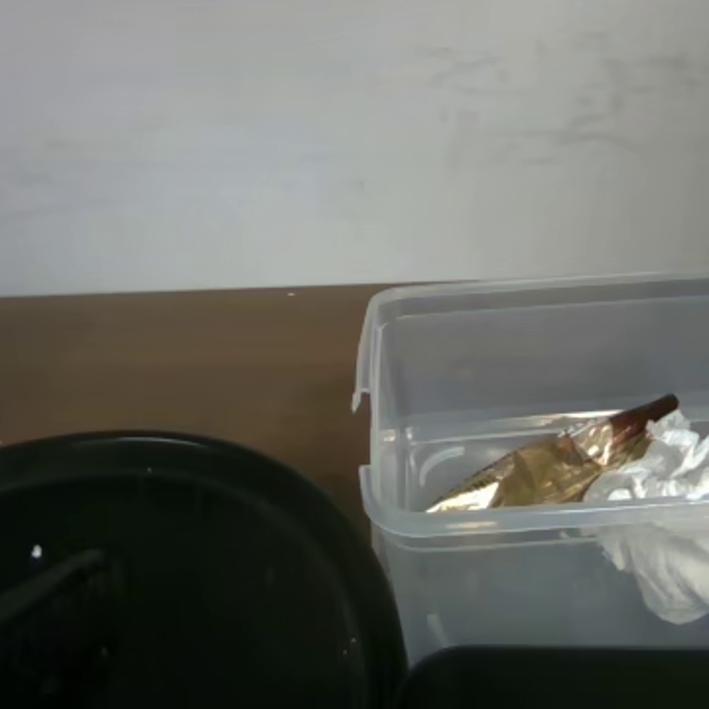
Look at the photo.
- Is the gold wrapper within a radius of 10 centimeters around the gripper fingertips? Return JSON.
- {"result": false}
